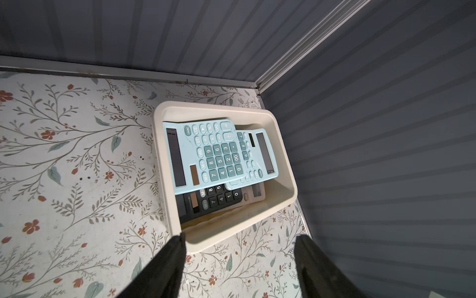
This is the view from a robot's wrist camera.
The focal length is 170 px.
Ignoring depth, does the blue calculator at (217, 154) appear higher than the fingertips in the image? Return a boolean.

True.

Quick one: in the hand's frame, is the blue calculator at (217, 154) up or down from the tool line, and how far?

Go 2.4 inches down.

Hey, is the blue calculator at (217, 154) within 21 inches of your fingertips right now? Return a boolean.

true

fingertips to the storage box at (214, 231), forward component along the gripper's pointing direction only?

About 4.5 inches.

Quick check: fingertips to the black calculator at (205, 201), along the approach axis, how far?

I'd say 6.7 inches.

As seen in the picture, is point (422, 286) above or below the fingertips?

In the picture, point (422, 286) is below the fingertips.

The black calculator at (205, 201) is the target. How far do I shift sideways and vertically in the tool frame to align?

Shift 2.3 inches left and 5.1 inches down.

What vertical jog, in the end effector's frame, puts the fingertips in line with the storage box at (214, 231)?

It's 5.3 inches down in the gripper's frame.

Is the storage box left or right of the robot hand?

I'd say left.

